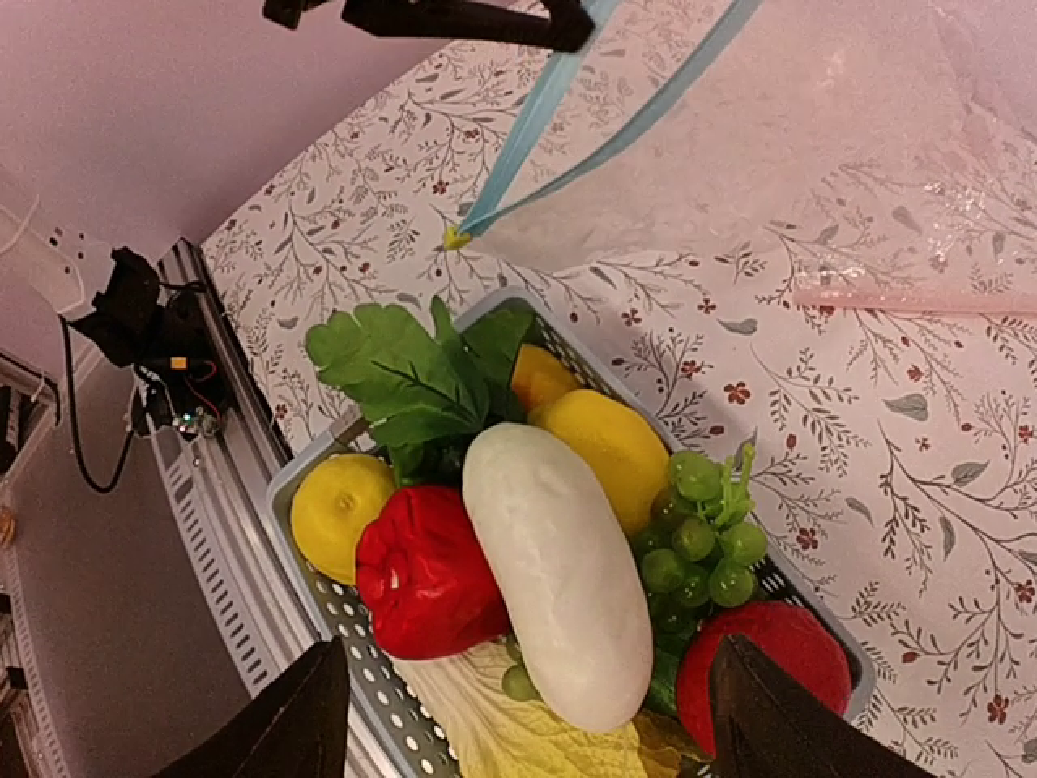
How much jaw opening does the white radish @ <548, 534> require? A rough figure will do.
5 cm
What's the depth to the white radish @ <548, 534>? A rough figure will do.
19 cm
